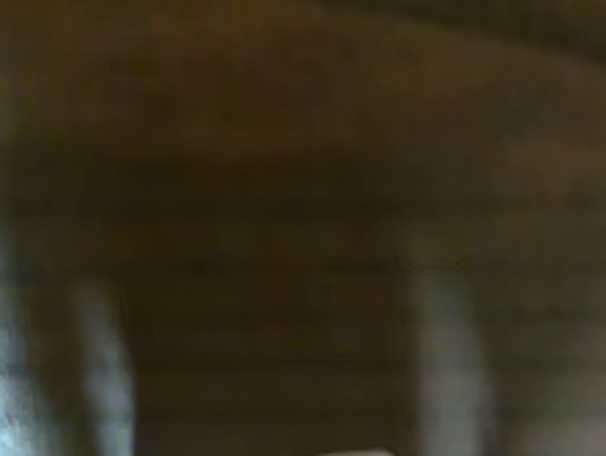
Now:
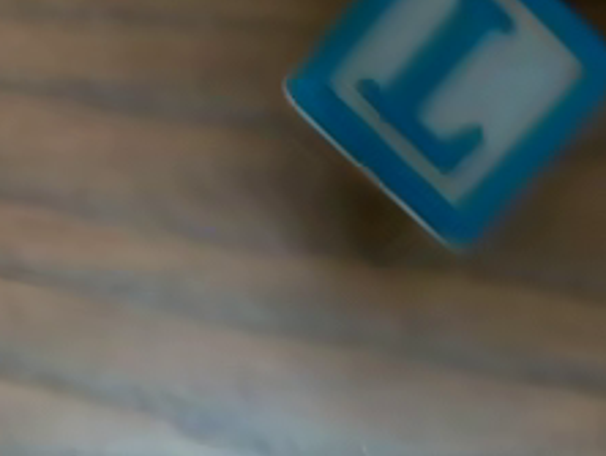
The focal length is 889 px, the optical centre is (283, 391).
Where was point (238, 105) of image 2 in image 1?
out of view
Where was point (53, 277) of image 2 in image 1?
out of view
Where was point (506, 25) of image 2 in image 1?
out of view
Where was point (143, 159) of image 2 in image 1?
out of view
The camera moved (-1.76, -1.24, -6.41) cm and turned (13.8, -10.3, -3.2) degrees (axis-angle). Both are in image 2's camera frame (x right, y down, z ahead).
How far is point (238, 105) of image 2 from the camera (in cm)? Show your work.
Match in image 1: out of view, so can't triangulate
Depth ~ 14.1 cm
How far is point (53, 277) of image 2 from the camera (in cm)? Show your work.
Match in image 1: out of view, so can't triangulate
Depth ~ 14.9 cm
